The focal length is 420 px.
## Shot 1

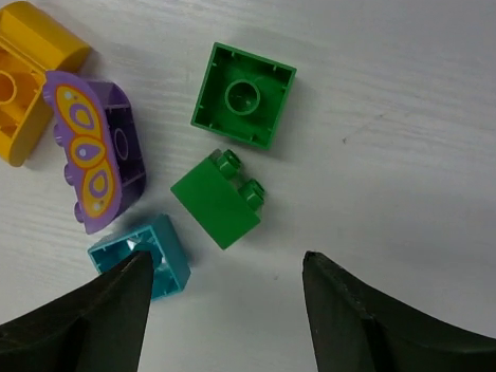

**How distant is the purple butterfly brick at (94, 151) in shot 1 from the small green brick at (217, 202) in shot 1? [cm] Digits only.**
4.9

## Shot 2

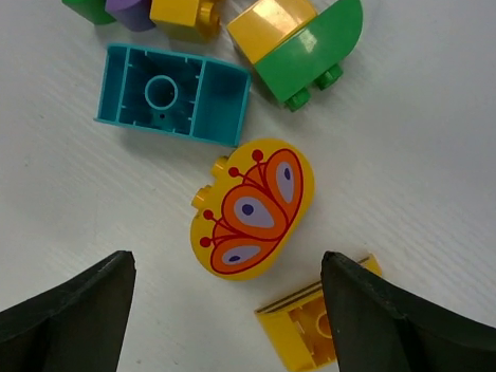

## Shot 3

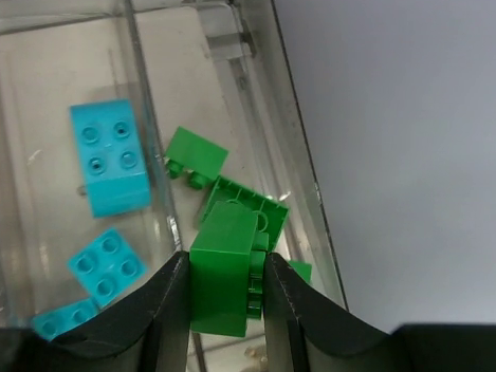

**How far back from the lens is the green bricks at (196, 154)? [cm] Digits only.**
23.1

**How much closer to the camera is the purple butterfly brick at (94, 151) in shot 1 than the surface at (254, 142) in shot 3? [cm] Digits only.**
12.6

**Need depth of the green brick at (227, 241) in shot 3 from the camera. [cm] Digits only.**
13.5

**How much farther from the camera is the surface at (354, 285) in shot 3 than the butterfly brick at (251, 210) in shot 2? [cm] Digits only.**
11.3

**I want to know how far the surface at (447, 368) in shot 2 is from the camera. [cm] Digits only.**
6.2

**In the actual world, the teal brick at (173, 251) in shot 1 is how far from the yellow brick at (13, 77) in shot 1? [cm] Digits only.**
9.4

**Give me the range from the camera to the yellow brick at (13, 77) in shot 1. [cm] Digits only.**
15.8

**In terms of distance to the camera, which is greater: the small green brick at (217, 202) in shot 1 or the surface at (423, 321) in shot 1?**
small green brick at (217, 202) in shot 1

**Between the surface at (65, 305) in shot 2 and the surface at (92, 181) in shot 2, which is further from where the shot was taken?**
surface at (92, 181) in shot 2

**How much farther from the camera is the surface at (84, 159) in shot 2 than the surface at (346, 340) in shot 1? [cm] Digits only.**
11.4

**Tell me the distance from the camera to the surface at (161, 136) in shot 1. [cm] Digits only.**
18.1

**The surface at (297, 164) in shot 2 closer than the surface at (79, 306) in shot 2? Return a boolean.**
False

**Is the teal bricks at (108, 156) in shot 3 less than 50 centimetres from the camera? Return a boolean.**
True

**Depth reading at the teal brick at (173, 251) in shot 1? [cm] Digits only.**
17.8

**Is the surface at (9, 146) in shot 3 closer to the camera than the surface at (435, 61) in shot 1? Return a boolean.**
False

